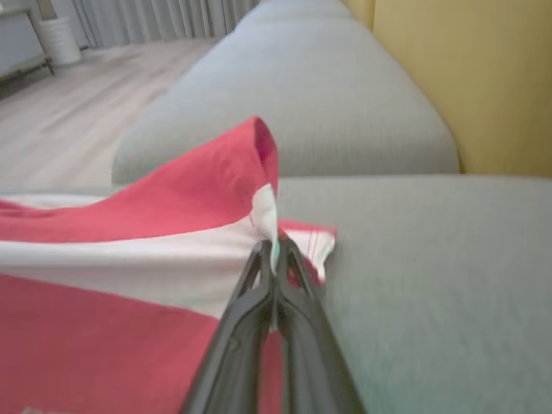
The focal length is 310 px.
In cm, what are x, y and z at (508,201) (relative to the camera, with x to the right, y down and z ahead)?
(20.4, -0.5, 27.2)

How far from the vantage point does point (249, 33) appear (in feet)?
3.498

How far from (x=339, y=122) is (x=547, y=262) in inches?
12.88

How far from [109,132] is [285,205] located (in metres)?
1.485

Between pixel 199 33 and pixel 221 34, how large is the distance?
23.3 cm

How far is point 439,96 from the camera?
0.577 metres

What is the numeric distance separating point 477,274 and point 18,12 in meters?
3.198

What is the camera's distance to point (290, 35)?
968mm

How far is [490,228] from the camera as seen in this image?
23.9 cm

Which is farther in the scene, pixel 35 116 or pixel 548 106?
pixel 35 116

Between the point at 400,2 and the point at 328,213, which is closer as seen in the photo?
the point at 328,213

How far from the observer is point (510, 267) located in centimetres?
20.6

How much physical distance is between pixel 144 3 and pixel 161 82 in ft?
5.650

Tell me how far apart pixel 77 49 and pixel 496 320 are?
11.873 feet

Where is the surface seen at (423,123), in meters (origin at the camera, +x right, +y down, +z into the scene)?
(0.225, -0.127, 0.482)

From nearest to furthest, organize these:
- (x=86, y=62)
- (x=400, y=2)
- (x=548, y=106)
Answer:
(x=548, y=106) < (x=400, y=2) < (x=86, y=62)

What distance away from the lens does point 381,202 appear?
0.902ft

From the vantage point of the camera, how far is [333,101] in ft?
1.714

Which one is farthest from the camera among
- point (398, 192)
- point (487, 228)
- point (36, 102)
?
point (36, 102)

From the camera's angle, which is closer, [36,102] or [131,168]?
[131,168]

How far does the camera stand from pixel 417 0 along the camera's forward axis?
2.389ft

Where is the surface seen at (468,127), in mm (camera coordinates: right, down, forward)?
(292, -120, 477)

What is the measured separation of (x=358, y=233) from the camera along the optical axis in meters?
0.240
